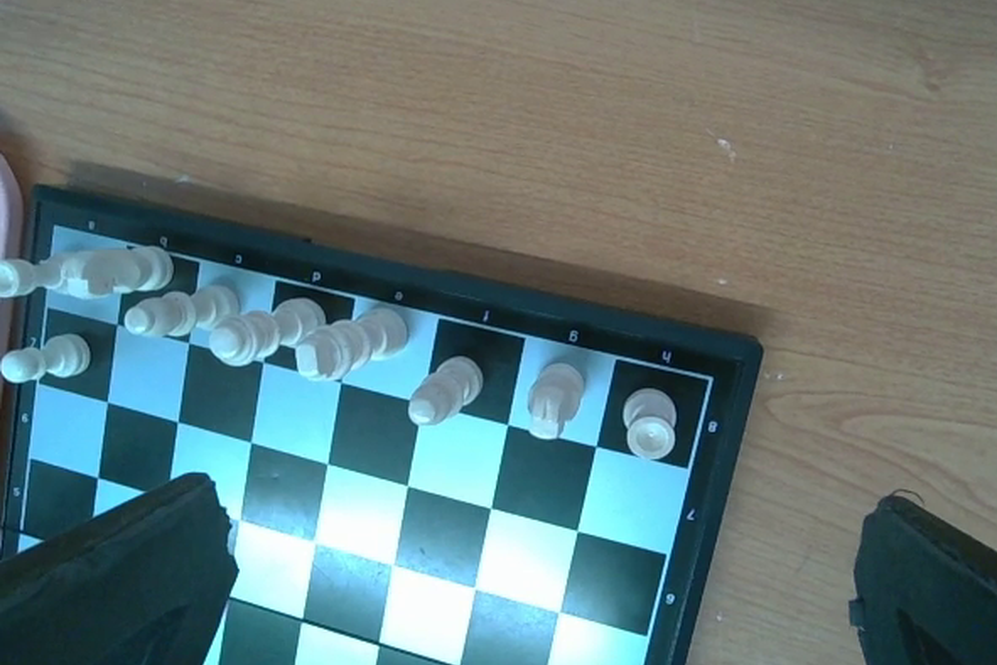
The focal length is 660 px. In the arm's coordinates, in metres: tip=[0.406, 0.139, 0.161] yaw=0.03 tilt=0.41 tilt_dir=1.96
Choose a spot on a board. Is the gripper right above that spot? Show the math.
Board: pixel (466, 556)
Spot straight below the gripper: (609, 364)
Gap right in the picture ≈ -0.051 m
Gap up in the picture ≈ -0.071 m
Picture right, in the arm's axes = (cos(yaw), sin(yaw)) = (cos(0.03), sin(0.03)) = (1.000, 0.030)
Picture up, in the arm's axes = (-sin(yaw), cos(yaw)) = (-0.030, 1.000)
Move = gap right × picture right + gap up × picture up = -0.051 × (1.000, 0.030) + (-0.071) × (-0.030, 1.000) = (-0.049, -0.073) m
Target = tip + move = (0.406, 0.139) + (-0.049, -0.073) = (0.357, 0.066) m
Length of the move = √((-0.049)² + (-0.073)²) = 0.088 m
Lined up (within 0.02 m)? 0.088 ≥ 0.02, so no
